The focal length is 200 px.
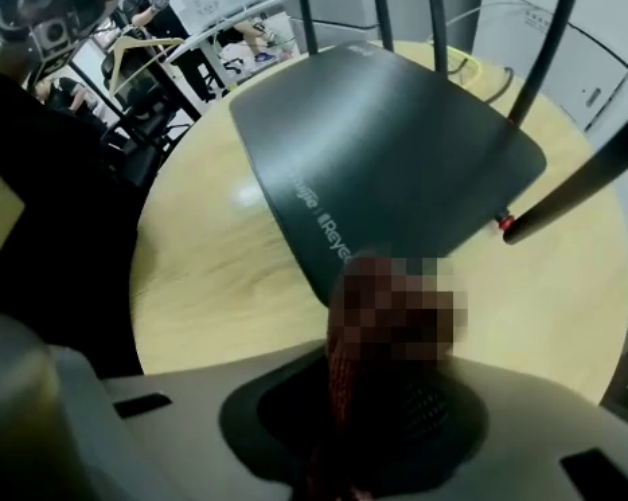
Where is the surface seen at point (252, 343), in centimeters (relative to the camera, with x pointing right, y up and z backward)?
(-4.8, -7.0, -14.8)

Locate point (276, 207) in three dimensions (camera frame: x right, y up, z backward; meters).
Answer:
(-0.022, 0.024, -0.115)

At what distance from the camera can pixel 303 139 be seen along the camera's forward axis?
12.7 cm

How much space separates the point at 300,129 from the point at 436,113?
0.095 metres

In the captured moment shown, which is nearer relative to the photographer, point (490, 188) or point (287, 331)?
point (490, 188)

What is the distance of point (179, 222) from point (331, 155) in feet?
0.645

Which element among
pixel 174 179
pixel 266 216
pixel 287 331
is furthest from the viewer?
pixel 174 179

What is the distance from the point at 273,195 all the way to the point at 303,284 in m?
0.065

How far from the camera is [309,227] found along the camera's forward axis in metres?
0.105

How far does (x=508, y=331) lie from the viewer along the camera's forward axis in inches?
3.46

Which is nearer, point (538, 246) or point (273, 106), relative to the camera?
point (538, 246)

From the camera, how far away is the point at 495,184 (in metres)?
0.080

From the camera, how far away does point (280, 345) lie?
0.460ft

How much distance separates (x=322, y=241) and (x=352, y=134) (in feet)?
0.241

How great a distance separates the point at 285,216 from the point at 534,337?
17.9cm

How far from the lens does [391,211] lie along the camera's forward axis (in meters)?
0.094

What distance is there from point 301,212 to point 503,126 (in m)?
0.152

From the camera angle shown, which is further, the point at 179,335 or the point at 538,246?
the point at 179,335

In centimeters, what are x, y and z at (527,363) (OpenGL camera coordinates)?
(13.4, -7.9, -7.6)

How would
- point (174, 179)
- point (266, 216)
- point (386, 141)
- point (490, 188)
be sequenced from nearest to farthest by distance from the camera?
point (490, 188) < point (386, 141) < point (266, 216) < point (174, 179)

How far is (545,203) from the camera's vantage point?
5.6 cm

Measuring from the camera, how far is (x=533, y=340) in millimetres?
79

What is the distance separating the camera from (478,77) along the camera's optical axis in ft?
0.467
